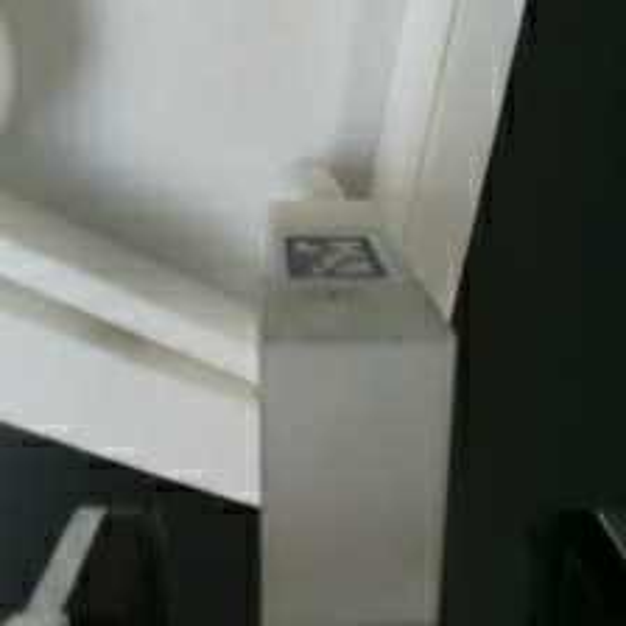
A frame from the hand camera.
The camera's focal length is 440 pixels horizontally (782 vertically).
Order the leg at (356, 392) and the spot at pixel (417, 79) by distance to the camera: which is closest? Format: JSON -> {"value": "leg at (356, 392)"}
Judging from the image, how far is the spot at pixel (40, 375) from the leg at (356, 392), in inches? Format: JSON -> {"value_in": 4.0}
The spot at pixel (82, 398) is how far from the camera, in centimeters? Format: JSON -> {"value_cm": 13.2}
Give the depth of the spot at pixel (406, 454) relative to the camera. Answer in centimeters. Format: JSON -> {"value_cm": 7.8}
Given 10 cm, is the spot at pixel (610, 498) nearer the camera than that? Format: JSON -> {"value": false}
